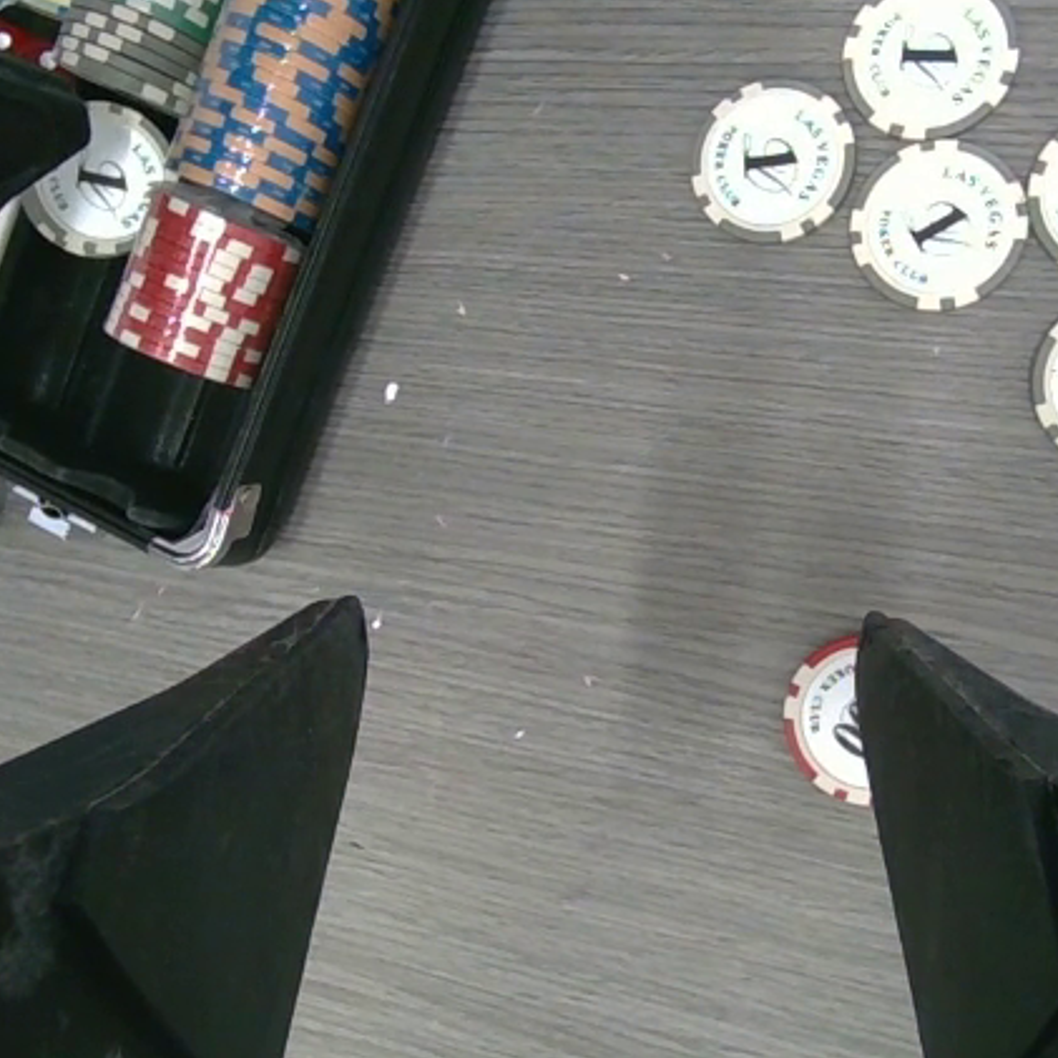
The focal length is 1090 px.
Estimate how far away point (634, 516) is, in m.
0.274
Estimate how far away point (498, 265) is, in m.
0.285
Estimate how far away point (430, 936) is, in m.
0.289
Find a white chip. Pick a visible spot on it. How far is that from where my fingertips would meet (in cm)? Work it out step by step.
Where the fingertips would meet: pixel (602, 637), depth ~ 14.9 cm
White chip: pixel (941, 214), depth ~ 25.1 cm
Ahead = object depth - fingertip depth = 25.1 - 14.9 = 10.2 cm
Right of the fingertips ~ 7.6 cm
Down from the fingertips ~ -8.6 cm
Straight-line distance = sqrt(ahead**2 + right**2 + down**2) = sqrt(10.2**2 + 7.6**2 + (-8.6)**2) = 15.4 cm
